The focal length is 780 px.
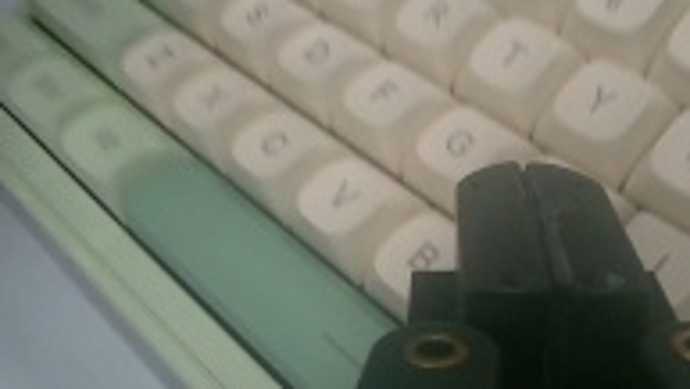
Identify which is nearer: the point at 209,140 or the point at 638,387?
the point at 638,387

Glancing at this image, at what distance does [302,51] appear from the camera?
0.491 ft

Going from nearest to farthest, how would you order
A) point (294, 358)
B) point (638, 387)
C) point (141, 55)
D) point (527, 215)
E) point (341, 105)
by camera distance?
point (638, 387) → point (527, 215) → point (294, 358) → point (341, 105) → point (141, 55)

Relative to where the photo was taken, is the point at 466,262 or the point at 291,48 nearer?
the point at 466,262

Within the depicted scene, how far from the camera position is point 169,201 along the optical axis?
14.3 cm

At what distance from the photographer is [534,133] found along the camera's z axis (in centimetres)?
12.6

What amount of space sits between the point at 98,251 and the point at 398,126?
60mm

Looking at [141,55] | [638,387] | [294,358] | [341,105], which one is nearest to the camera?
[638,387]

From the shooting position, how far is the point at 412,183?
0.13 metres

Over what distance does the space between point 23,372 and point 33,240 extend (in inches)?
1.27

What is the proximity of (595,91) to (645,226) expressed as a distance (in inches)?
1.00

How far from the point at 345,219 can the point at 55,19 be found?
93mm

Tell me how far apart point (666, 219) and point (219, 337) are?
7.3cm

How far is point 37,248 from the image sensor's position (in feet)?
0.60

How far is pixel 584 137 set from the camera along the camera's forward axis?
11.8cm

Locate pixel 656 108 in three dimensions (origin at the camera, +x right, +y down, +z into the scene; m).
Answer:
(0.048, -0.013, 0.115)

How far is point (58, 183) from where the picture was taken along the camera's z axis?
0.527 feet

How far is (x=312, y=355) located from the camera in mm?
117

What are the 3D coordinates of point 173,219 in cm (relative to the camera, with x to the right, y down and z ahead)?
(-2.9, 0.5, 14.0)

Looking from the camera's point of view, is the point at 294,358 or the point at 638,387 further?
the point at 294,358

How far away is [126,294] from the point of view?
5.62 inches

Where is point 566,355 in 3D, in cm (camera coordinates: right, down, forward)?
(2.2, 1.6, 7.5)

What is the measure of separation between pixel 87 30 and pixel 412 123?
80 millimetres
